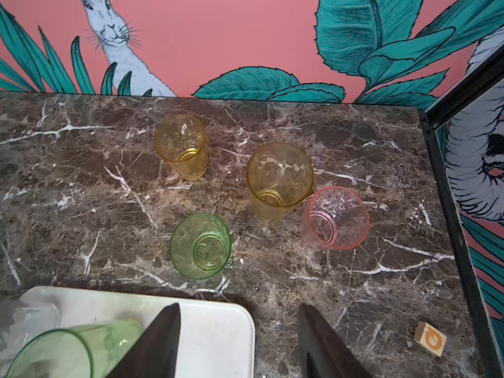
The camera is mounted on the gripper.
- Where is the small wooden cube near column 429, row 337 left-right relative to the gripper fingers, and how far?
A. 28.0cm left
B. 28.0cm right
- B
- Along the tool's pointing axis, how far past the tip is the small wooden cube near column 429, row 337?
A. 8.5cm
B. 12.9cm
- B
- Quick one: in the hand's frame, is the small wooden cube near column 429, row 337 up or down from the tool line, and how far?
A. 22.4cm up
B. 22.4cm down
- B
